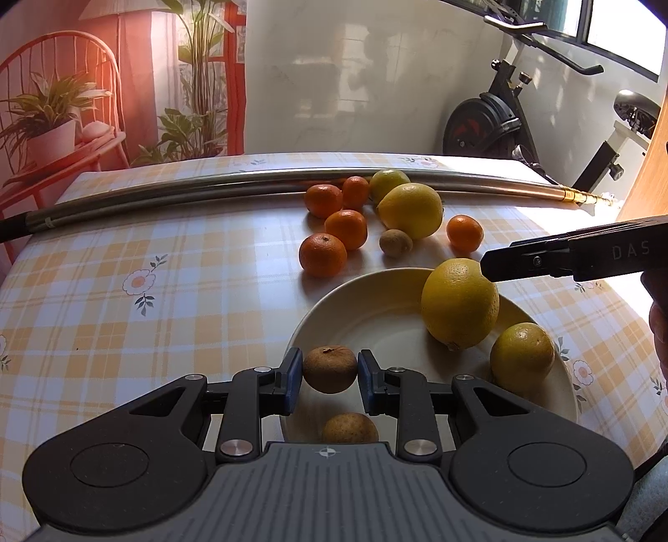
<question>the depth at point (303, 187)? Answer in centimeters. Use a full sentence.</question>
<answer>From the lens, point (303, 187) is about 33.7 cm away.</answer>
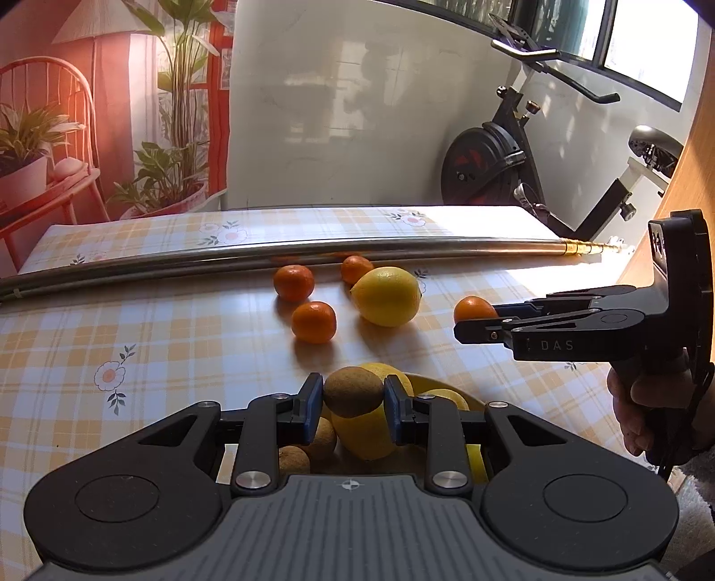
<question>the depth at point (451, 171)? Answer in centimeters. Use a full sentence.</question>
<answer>From the lens, point (451, 171) is about 138.0 cm away.</answer>
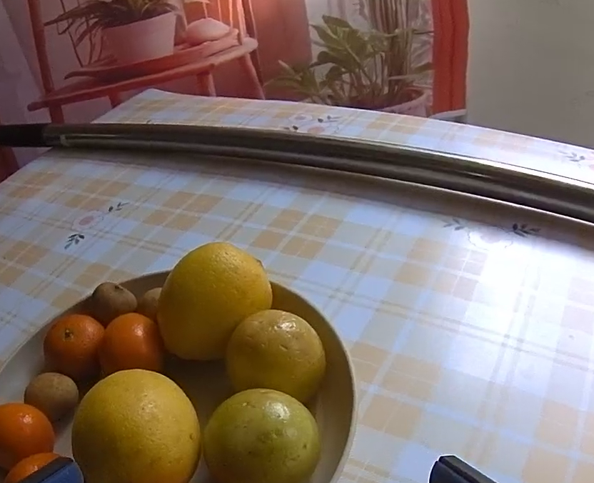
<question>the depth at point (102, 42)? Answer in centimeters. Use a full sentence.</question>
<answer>From the lens, point (102, 42) is about 92.9 cm away.</answer>
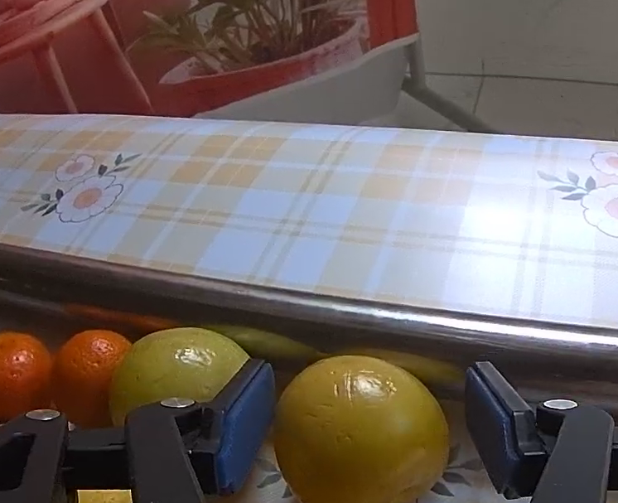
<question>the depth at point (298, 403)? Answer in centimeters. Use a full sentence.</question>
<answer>From the lens, point (298, 403) is about 15.3 cm away.</answer>
